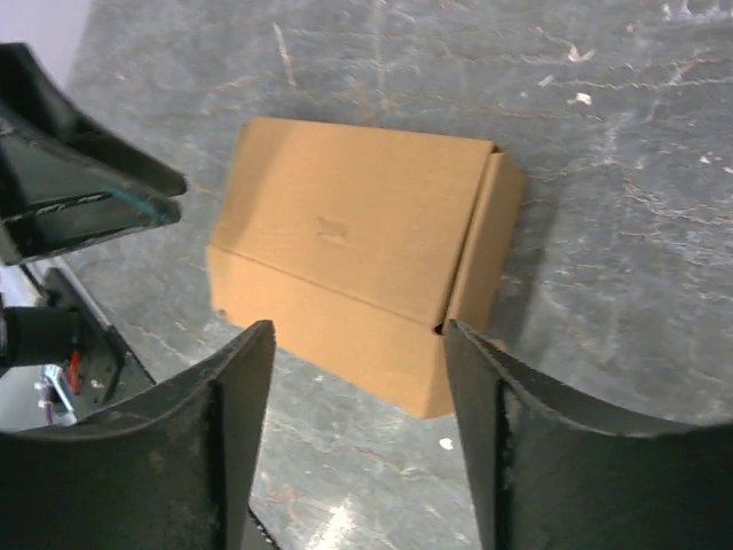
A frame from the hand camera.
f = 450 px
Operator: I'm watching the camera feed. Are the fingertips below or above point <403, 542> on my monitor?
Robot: above
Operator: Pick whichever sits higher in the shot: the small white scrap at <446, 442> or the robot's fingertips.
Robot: the robot's fingertips
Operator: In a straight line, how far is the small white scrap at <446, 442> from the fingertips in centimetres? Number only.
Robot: 14.4
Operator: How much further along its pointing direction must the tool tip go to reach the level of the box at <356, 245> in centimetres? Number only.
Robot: 8.1
